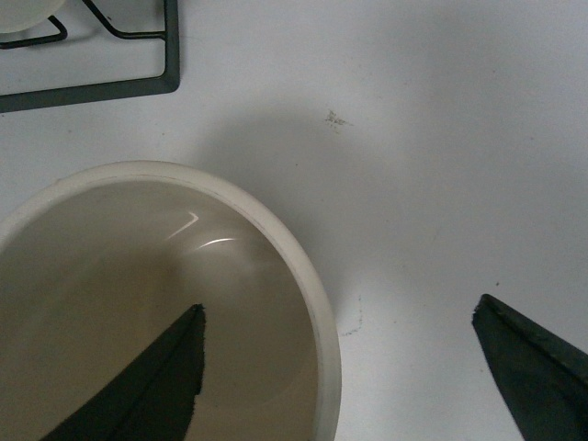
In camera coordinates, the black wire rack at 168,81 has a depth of 0.182 metres.
